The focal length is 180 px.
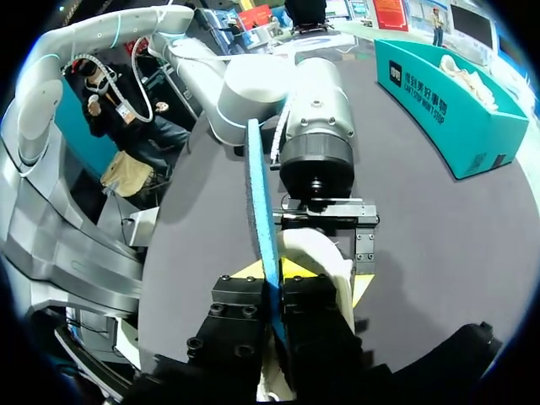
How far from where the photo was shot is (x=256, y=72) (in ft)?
0.707

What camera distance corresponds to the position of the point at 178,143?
130.6cm

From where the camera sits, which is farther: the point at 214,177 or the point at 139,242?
the point at 139,242

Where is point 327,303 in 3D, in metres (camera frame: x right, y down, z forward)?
(0.026, 0.053, 0.072)

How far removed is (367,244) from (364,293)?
0.065 m

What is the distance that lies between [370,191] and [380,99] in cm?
27.7

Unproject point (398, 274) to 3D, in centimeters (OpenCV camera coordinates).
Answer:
(15.0, 9.7, 16.0)

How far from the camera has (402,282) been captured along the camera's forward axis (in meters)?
0.152

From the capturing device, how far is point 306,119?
0.203 metres

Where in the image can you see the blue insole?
(256, 194)

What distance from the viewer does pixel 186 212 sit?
0.335 m

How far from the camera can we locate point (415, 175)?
0.215 metres

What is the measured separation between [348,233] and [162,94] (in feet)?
6.916

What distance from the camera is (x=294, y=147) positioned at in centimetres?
14.2

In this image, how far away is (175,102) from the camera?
1.552m

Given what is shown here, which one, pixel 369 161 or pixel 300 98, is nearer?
pixel 300 98

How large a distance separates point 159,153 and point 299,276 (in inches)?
59.36

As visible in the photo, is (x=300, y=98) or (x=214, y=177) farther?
(x=214, y=177)
